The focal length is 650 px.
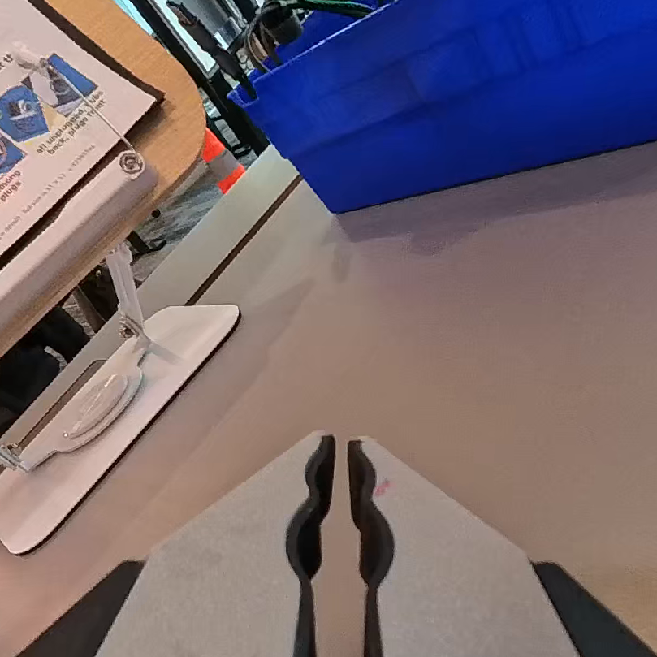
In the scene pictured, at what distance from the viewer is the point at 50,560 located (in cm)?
36.8

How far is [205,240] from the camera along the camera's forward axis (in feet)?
2.316

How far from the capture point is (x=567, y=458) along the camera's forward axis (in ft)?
0.681

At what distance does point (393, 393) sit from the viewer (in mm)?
296

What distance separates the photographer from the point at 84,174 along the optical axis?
0.394 m

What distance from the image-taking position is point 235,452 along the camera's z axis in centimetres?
33.8

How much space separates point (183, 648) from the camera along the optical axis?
2.88 inches

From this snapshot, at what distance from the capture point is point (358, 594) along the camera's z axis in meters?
0.211
